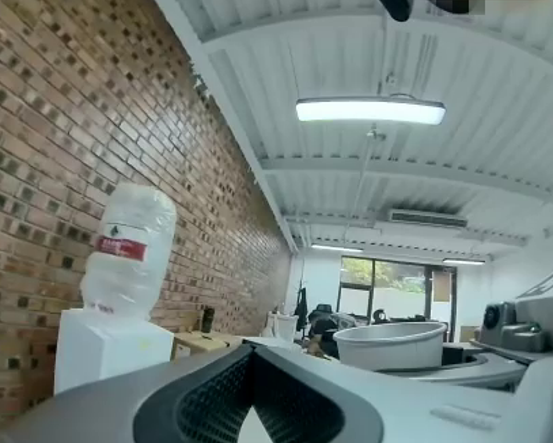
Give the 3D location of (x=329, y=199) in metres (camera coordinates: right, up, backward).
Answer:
(0.918, 0.396, -3.581)

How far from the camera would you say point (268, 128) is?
2.345 m

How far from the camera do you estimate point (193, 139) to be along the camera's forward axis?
4.256ft

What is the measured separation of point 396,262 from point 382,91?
433.3cm

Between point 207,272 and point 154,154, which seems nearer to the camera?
point 154,154

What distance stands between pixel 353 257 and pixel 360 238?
1.726ft

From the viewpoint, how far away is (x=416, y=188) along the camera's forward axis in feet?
9.314

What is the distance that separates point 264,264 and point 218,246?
1.507 m

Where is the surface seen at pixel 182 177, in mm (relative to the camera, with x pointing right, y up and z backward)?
(-585, 294, -1218)

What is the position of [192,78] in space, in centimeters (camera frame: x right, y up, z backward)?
(-54.0, 100.6, -121.7)

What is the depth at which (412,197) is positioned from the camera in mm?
3069

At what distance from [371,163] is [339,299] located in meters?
3.312

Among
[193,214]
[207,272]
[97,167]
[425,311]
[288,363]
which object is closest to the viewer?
[288,363]

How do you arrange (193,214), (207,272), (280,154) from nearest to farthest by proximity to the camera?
(193,214) → (207,272) → (280,154)

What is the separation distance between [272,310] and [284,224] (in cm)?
175.2

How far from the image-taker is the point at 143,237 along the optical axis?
0.533 m

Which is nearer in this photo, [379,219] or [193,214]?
[193,214]

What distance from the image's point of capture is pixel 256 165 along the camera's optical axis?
2.484 metres

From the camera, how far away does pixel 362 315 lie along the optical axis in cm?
450.5

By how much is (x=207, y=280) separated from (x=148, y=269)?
105.4 centimetres

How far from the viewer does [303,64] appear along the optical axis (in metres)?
1.600

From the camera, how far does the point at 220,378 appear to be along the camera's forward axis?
69 mm

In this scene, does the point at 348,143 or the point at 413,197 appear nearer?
the point at 348,143
